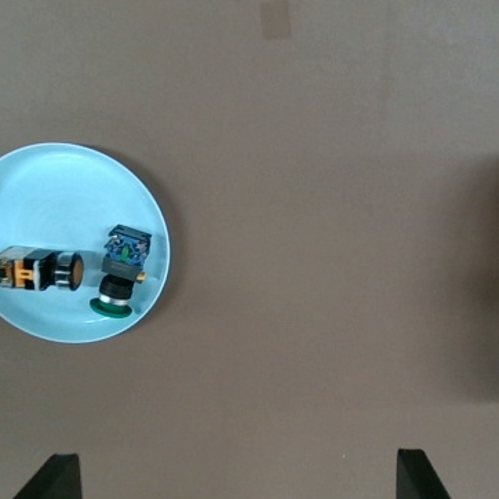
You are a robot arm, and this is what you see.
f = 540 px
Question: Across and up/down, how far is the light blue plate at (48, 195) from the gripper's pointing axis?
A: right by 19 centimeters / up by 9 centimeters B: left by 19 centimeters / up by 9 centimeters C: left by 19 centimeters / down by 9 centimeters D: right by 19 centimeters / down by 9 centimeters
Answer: B

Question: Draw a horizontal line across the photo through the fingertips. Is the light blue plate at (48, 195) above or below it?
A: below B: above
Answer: B

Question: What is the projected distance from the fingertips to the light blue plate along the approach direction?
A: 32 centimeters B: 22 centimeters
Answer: A

